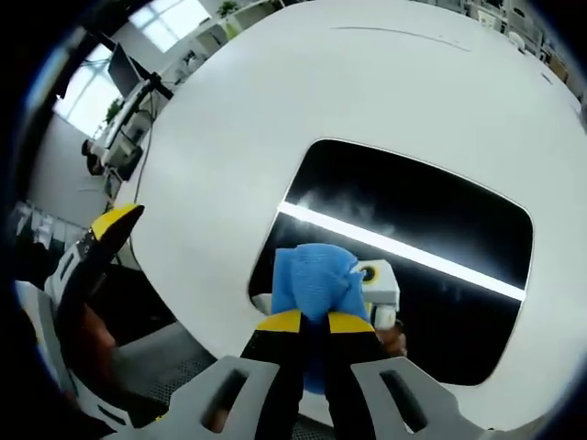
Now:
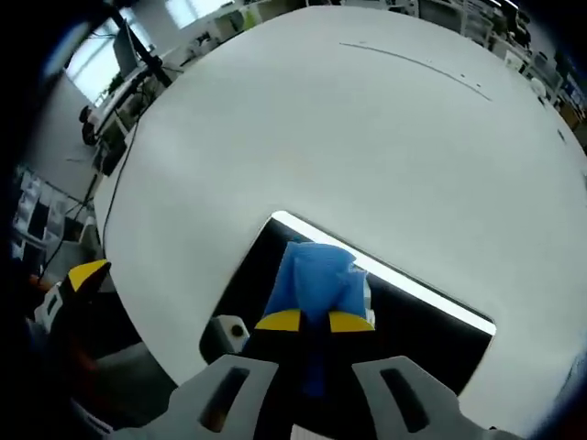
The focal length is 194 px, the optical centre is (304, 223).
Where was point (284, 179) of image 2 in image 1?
[315, 120]
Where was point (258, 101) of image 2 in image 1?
[273, 77]
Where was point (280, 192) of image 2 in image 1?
[314, 129]
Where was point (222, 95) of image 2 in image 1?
[236, 82]
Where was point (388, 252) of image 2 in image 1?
[420, 155]
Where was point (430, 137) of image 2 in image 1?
[426, 79]
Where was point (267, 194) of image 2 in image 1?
[303, 133]
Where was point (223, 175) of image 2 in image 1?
[256, 131]
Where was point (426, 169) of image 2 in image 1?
[429, 98]
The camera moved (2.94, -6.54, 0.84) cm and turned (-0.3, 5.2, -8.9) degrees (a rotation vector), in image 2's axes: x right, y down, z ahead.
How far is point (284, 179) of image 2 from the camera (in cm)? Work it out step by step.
Match in image 1: (315, 120)
Lens distortion: too large to triangulate
Depth by eye ~ 17.0 cm
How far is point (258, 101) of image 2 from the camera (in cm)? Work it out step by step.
Match in image 1: (273, 77)
Lens distortion: too large to triangulate
Depth by eye ~ 21.6 cm
